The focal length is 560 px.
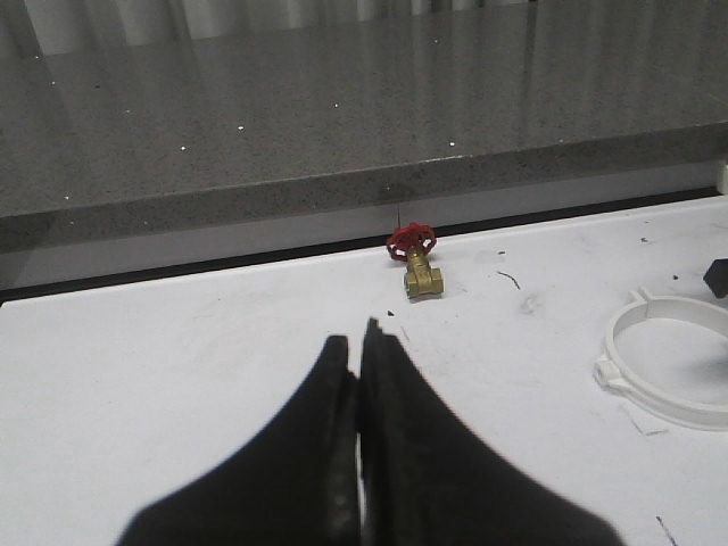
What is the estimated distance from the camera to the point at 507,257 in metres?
0.577

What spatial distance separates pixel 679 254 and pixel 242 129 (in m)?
0.496

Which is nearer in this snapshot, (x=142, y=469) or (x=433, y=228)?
(x=142, y=469)

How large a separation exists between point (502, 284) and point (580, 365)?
11.6cm

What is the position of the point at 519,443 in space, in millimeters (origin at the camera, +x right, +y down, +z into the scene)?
(108, 137, 394)

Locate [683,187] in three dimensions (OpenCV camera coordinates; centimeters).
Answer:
(35.9, -6.8, 63.5)

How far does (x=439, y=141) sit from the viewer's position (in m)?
0.600

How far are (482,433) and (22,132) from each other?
67.3 centimetres

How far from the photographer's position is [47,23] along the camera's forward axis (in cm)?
102.0

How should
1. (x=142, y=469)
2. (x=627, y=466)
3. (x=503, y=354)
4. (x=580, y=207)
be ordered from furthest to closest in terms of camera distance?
(x=580, y=207) > (x=503, y=354) > (x=142, y=469) > (x=627, y=466)

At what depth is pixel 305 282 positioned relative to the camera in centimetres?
56.8

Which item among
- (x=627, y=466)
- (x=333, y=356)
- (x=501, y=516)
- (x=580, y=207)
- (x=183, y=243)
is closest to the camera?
(x=501, y=516)

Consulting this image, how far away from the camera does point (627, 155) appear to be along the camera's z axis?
0.588 meters

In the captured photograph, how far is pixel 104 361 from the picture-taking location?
496 millimetres

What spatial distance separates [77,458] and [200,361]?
11.5 cm

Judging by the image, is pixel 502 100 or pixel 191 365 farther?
pixel 502 100

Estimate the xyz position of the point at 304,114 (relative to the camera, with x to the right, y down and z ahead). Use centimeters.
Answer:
(-7.6, -16.7, 69.9)

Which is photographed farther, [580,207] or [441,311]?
[580,207]

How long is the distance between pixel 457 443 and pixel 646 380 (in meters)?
0.414

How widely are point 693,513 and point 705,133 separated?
0.403 metres

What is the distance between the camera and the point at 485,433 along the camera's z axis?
0.403 metres

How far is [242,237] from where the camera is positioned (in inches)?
23.16

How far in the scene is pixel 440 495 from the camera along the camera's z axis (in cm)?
6.3
